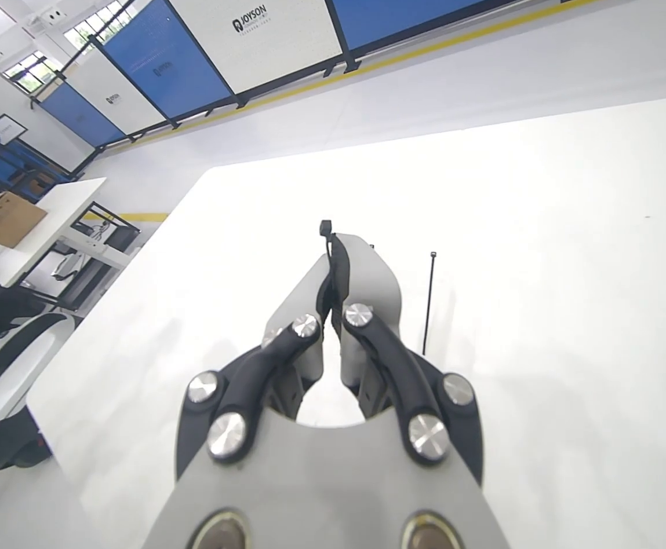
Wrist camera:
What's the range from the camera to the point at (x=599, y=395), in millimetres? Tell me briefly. About 174 millimetres.
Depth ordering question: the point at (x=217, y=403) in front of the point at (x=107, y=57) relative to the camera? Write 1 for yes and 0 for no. 1
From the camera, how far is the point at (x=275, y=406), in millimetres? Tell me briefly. Roughly 76 millimetres from the viewpoint.
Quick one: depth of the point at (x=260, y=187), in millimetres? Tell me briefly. Looks like 508 millimetres.
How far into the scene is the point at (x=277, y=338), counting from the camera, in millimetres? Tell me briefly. I'd say 83 millimetres.
